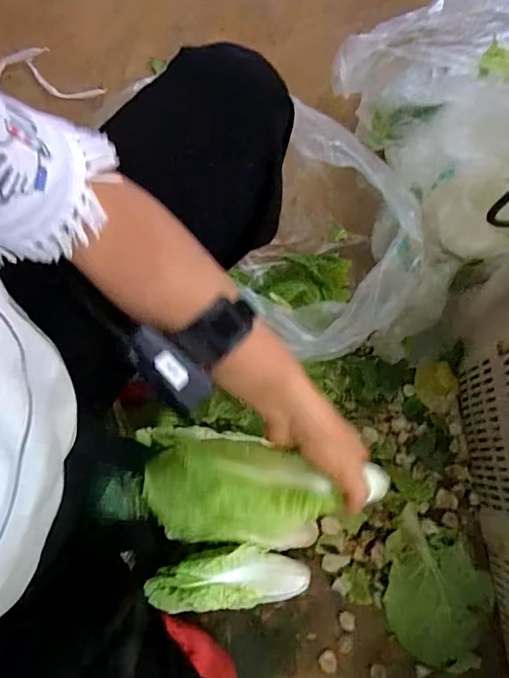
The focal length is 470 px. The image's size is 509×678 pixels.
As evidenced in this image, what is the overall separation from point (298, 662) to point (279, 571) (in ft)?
0.410

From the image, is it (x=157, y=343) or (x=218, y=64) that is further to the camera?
(x=218, y=64)

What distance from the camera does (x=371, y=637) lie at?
591mm

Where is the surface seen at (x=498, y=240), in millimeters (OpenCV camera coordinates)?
(287, -115, 548)

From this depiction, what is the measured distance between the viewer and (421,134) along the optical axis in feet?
2.045

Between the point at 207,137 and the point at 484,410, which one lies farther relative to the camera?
the point at 484,410

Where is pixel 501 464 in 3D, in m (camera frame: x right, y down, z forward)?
(0.274, 0.139, 0.518)

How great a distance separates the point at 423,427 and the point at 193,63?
528 millimetres

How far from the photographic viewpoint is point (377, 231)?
70.0 cm

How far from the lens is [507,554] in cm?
52.0

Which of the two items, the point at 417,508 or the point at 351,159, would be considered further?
the point at 417,508

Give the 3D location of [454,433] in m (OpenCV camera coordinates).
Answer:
(0.276, 0.131, 0.645)

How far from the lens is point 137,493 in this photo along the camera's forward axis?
0.530m

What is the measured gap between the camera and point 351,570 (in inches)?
23.86

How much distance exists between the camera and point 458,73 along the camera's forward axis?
1.709 ft

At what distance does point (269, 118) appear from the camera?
36.8 cm

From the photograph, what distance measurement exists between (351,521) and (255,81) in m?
0.529

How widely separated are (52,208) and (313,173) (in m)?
0.515

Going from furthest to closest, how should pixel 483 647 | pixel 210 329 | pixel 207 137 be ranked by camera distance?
pixel 483 647 → pixel 207 137 → pixel 210 329

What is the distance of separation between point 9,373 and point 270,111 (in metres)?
0.273

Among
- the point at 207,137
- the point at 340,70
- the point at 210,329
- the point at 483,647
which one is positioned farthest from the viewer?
the point at 340,70

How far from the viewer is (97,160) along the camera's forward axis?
0.980ft

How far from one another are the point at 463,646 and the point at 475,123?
0.656 meters
